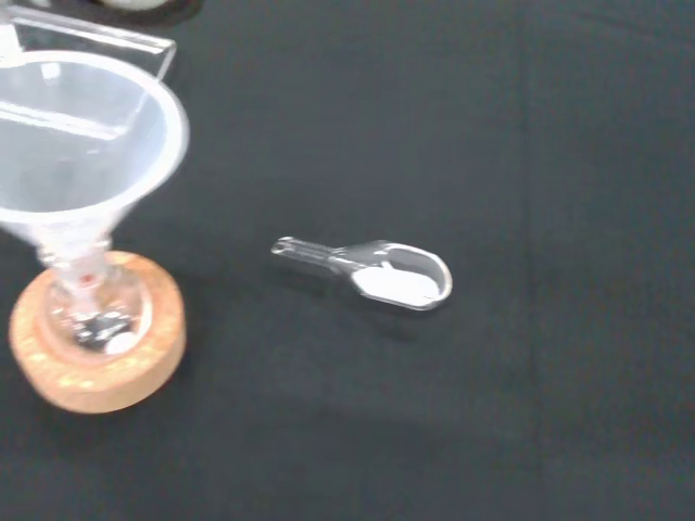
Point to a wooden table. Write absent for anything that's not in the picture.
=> absent
Can the camera see the weighing funnel right now? Answer yes or no.
=> yes
